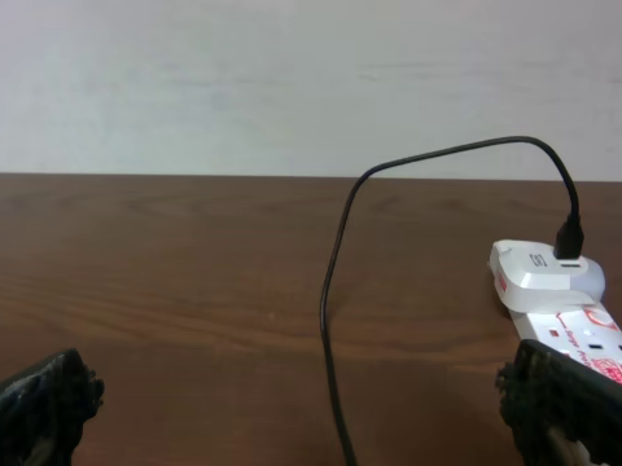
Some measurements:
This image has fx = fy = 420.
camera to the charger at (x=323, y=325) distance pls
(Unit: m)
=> 0.352 m.
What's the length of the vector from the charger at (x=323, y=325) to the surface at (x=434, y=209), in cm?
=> 24.0 cm.
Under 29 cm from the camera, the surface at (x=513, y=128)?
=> No.
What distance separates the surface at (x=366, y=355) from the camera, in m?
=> 0.324 m.
